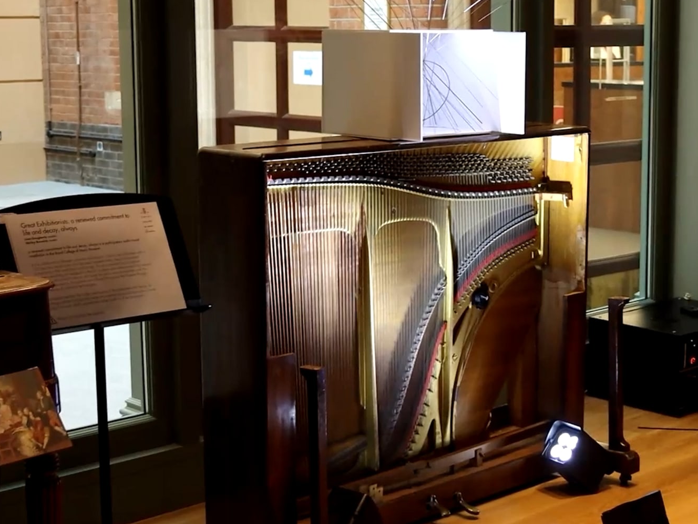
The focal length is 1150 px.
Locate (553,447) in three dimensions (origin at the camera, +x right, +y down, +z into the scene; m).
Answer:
(0.69, 0.62, 3.88)

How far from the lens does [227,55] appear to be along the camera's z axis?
3.83 metres

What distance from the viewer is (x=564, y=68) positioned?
4896mm

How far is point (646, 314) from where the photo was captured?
497 centimetres

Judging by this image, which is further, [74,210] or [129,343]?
[129,343]

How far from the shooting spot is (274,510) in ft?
10.5

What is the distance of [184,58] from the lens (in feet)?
12.0

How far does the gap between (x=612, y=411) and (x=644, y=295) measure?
1.58 metres

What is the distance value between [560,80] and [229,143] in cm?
169

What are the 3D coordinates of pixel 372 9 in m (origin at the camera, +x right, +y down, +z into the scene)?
(0.08, -0.90, 4.12)

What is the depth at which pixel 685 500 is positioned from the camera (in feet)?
12.5

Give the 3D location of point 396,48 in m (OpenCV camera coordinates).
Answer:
(0.14, -0.61, 3.32)

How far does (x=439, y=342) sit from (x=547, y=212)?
65cm

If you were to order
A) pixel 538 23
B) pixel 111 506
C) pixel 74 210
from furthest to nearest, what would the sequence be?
1. pixel 538 23
2. pixel 111 506
3. pixel 74 210

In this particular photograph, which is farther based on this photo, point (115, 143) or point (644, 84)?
point (644, 84)

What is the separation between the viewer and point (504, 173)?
12.5ft

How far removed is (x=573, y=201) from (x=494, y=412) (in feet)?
2.61

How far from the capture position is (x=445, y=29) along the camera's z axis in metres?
4.11

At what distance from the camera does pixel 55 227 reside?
2.81 meters

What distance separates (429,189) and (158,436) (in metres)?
1.19

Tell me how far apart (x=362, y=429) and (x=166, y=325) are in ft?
2.43

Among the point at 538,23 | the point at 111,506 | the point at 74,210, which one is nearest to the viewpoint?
the point at 74,210

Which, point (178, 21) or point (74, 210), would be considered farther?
point (178, 21)
